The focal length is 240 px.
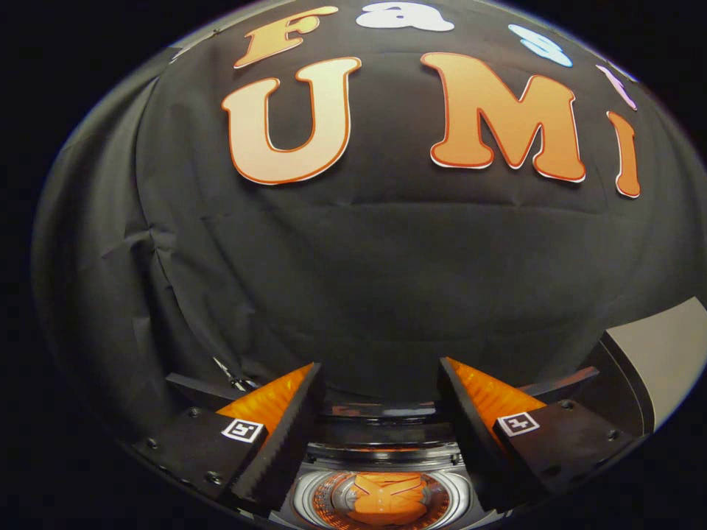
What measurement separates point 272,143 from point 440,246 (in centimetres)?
43.8

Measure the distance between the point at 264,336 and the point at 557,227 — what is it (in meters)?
0.885

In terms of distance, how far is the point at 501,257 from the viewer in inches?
17.83

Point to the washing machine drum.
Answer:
(380,500)

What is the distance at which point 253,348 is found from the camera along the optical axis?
2.391ft

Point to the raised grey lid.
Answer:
[663, 353]

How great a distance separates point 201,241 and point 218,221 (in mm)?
88

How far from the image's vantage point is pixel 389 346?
62.2 cm

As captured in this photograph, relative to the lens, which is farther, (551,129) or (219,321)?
(219,321)

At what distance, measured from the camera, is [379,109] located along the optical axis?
36.2 centimetres

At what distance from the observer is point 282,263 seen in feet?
1.878

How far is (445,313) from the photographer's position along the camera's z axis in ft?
1.780

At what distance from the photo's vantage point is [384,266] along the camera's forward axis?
1.703 feet

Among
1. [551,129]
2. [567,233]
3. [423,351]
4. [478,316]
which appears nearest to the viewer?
[551,129]

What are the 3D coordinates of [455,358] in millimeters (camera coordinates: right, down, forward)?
(291, 313, 605)

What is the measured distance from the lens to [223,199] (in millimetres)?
521

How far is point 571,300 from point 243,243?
901 mm

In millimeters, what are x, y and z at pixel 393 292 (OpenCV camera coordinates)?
(91, 72, 544)

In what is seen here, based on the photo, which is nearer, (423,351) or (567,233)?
(567,233)
